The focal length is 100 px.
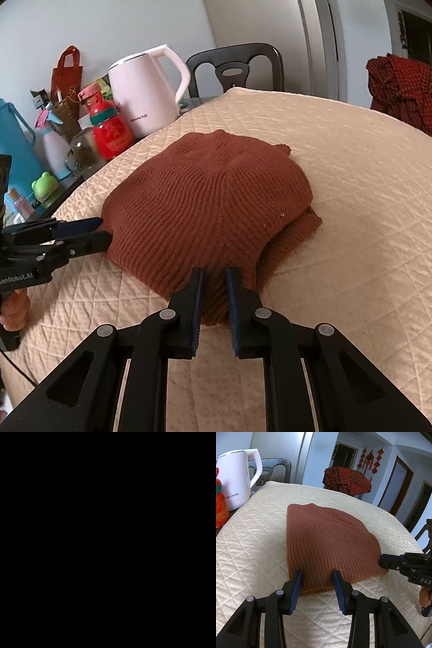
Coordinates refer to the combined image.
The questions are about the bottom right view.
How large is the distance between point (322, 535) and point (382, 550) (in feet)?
0.625

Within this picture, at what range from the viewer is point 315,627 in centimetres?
8.8

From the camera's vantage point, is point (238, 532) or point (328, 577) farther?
point (238, 532)

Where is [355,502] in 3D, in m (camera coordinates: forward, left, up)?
(0.517, -0.177, 0.204)

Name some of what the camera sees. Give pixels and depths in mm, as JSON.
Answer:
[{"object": "rust knit garment", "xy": [326, 540], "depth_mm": 147}, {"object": "quilted table cover", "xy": [248, 548], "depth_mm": 141}]

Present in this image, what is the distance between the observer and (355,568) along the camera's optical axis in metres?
0.131

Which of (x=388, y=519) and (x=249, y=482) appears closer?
(x=249, y=482)

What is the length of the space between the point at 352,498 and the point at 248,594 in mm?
641

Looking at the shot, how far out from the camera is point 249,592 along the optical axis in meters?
0.092

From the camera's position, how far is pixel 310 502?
347 mm

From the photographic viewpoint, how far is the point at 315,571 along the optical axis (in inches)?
4.60

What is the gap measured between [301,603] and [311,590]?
1.02 inches

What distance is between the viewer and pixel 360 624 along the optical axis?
0.138 feet

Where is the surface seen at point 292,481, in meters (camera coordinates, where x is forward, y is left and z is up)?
(0.876, 0.306, 0.599)

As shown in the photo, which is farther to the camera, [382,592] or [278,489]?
[278,489]

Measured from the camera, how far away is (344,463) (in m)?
2.941

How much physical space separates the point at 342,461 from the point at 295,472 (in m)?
3.111

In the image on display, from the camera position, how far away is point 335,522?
0.195 meters
